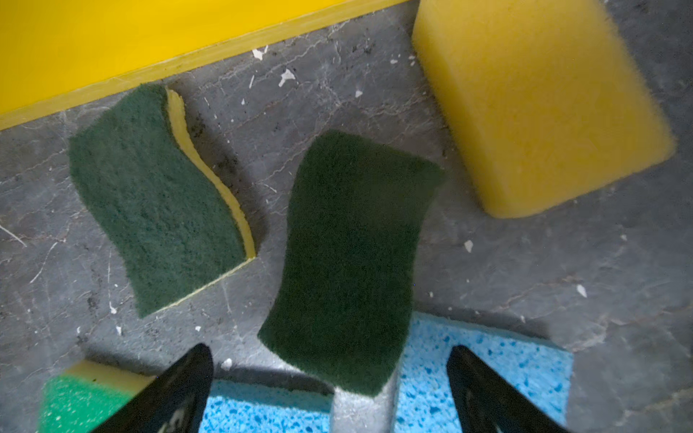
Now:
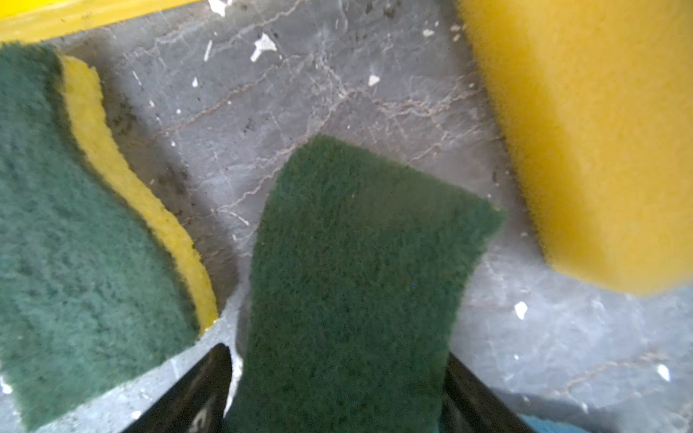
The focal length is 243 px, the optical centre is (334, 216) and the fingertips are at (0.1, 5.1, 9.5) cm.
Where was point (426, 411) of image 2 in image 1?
[402, 302]
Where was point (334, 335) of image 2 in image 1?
[340, 250]
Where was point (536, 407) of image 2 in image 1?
[485, 319]
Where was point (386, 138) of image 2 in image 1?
[368, 131]
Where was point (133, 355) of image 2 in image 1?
[205, 268]
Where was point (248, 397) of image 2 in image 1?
[286, 294]
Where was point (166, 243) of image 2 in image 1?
[226, 200]
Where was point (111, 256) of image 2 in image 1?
[195, 204]
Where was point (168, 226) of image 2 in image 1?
[225, 191]
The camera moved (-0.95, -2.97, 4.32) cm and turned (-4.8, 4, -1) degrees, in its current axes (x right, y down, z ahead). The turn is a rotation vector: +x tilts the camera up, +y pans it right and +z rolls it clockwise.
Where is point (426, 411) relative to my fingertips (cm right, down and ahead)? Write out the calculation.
Same point in image 1: (402, 302)
Lens distortion: small
With the camera's turn undone = (402, 302) rotated by (4.8, -4, 1) degrees = (381, 279)
Parallax in y = 279 − 411 = -132 px
Pixels from centre = 279 − 216 = 63 px
Depth = (focal length × move down − pixels from centre × move ahead) / parallax = (243 × (-2.97) − 63 × 4.32) / (-132) = (-721.71 − 272.16) / (-132) = -993.87 / (-132) = 7.5 cm
Right of the camera ≈ 2.9 cm
Down from the camera ≈ 5.6 cm
Offset = (right, down, depth) − fingertips = (2.9, 5.6, 7.5) − (0.1, 5.1, 9.5) = (2.8, 0.5, -2.0) cm
Between the fingers? maybe
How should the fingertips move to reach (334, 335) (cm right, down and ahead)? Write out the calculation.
Same point in image 1: (340, 250)
Lens distortion: small
With the camera's turn undone = (340, 250) rotated by (4.8, -4, 1) degrees = (323, 229)
Parallax in y = 229 − 335 = -106 px
Pixels from centre = 229 − 216 = 13 px
Depth = (focal length × move down − pixels from centre × move ahead) / parallax = (243 × (-2.97) − 13 × 4.32) / (-106) = (-721.71 − 56.16) / (-106) = -777.87 / (-106) = 7.3 cm
Right of the camera ≈ 0.0 cm
Down from the camera ≈ 3.4 cm
Offset = (right, down, depth) − fingertips = (0.0, 3.4, 7.3) − (0.1, 5.1, 9.5) = (-0.1, -1.7, -2.2) cm
Between the fingers? no
